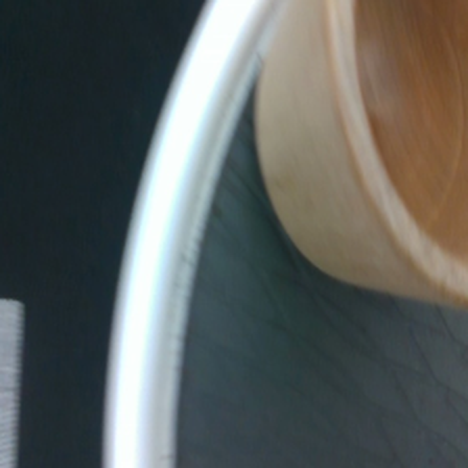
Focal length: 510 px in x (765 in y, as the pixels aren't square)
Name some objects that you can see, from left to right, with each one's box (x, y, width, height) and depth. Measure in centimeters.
- round metal-rimmed stool: [104, 0, 364, 468], 14.8 cm
- wooden bowl: [257, 0, 211, 303], 7.8 cm

